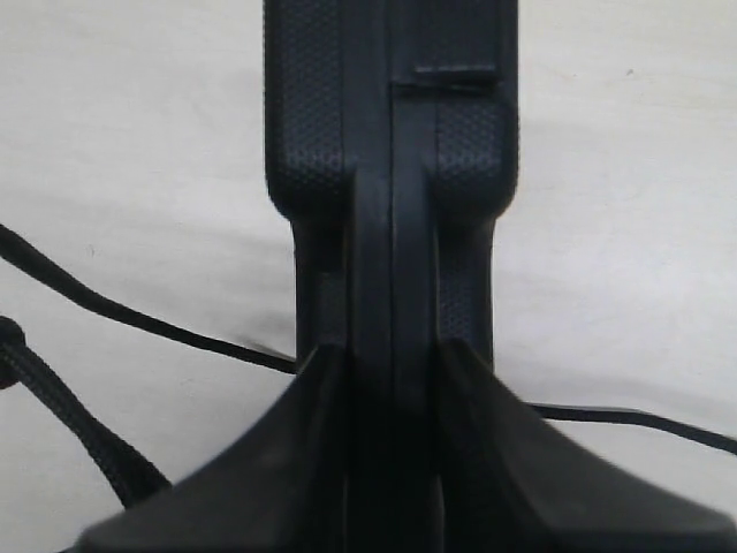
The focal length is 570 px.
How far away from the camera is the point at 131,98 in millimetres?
343

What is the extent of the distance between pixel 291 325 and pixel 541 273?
14.7 centimetres

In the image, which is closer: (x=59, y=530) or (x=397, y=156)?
(x=397, y=156)

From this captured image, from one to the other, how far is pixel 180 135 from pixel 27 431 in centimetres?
19.7

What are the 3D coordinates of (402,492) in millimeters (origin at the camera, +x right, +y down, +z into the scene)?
(7, 44, 106)

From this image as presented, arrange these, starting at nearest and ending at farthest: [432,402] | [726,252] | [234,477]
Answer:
[234,477] < [432,402] < [726,252]

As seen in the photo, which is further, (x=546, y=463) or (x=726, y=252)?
(x=726, y=252)

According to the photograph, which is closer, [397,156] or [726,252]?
[397,156]

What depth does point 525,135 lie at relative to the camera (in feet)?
1.072

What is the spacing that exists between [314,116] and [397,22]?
2.5 centimetres

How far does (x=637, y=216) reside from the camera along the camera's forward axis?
0.321 m

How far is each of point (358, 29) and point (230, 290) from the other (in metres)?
0.243

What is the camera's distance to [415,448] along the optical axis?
0.301ft

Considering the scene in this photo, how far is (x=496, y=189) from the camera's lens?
11.4cm

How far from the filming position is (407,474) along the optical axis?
10.7cm

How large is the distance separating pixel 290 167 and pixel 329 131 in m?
0.011

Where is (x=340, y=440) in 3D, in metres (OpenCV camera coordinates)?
(-0.004, 0.026, 0.078)

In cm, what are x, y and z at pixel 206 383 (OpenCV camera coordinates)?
(-9.4, 7.6, 33.4)

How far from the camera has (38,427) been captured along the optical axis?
1.110ft

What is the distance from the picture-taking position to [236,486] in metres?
0.066

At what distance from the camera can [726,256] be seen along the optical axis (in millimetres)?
317

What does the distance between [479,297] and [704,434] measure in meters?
0.257

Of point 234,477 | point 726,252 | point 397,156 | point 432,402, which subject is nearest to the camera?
point 234,477
